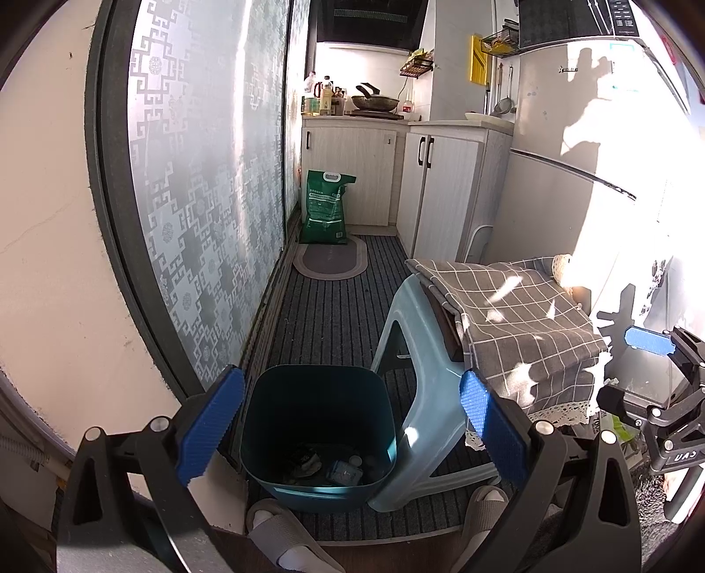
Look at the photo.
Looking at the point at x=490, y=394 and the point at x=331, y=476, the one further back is the point at x=331, y=476.
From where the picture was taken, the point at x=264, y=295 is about 87.0 centimetres away.
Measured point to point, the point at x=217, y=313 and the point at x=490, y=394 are 51.6 centimetres apart.
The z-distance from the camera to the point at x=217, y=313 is 49.2 centimetres.
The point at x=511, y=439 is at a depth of 6.5 centimetres.
